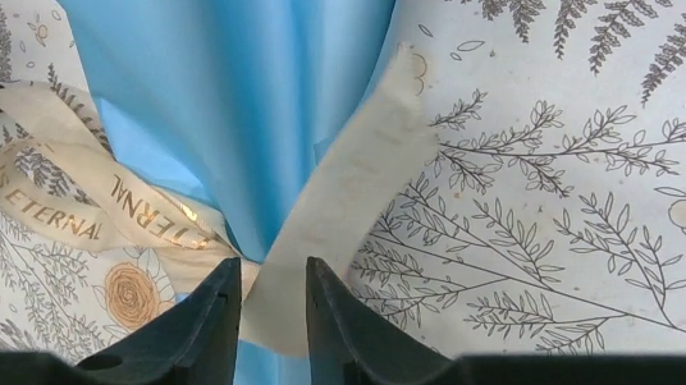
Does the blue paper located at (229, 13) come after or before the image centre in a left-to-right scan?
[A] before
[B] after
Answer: [A] before
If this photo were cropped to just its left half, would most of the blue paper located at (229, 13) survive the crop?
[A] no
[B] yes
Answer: [B] yes
